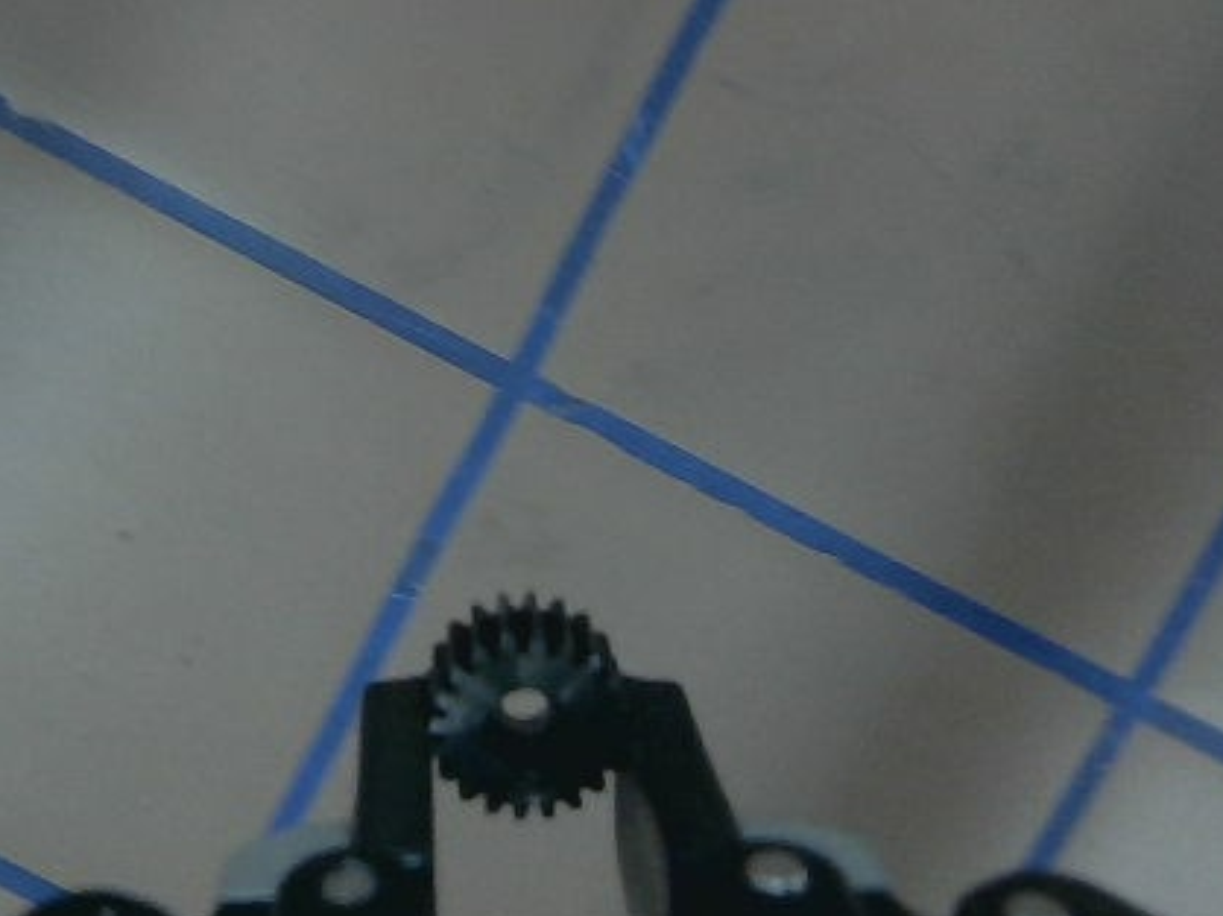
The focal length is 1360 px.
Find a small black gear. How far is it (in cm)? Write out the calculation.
Pixel: (522, 686)
Edges: (431, 705), (615, 705)
Span in pixels = 615 - 431 = 184 px
True span ≈ 2.0 cm
Distance from the camera = focal length × true span / span in pixels = 1360 × 2.0 / 184 = 14.8 cm
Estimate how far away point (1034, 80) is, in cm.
44.9
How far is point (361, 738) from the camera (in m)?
0.143
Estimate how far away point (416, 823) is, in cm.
12.6
